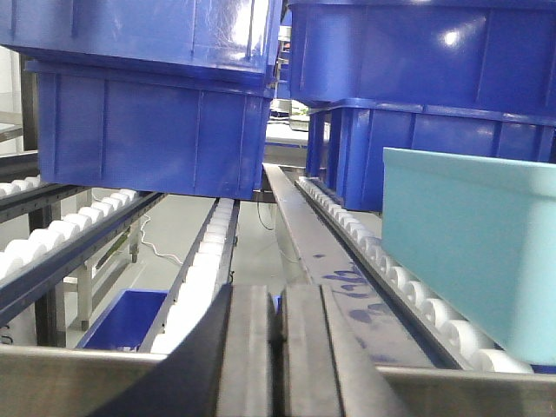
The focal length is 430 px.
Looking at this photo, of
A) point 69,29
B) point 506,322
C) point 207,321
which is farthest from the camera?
point 69,29

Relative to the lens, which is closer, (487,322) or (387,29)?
(487,322)

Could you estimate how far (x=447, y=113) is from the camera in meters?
0.643

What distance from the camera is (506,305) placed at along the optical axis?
0.232 meters

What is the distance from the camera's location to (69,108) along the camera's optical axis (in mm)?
598

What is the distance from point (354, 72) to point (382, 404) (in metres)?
0.724

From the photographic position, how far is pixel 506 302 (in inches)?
9.10

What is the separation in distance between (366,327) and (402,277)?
11.0cm

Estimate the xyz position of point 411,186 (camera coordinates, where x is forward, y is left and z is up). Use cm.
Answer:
(35.5, -11.9, 0.2)

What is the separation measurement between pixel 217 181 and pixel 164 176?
7.7 cm

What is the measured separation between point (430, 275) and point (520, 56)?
535 millimetres

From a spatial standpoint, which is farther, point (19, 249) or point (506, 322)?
point (19, 249)

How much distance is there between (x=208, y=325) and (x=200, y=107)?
54.6 cm

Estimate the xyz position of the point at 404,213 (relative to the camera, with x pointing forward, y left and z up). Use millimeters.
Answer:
(370, -118, -21)

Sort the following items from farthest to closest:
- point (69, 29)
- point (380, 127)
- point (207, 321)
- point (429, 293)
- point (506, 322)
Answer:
point (380, 127) > point (69, 29) > point (429, 293) > point (506, 322) > point (207, 321)

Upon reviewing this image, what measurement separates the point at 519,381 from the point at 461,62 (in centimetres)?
61.5

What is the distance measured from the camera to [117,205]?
22.64 inches

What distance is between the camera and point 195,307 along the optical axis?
29.5cm

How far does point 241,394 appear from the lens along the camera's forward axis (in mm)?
68

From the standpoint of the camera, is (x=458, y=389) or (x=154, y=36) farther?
(x=154, y=36)

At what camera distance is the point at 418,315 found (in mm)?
306

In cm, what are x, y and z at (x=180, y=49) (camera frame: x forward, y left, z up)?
(52.4, 10.5, 16.9)

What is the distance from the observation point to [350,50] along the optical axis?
73.6 centimetres
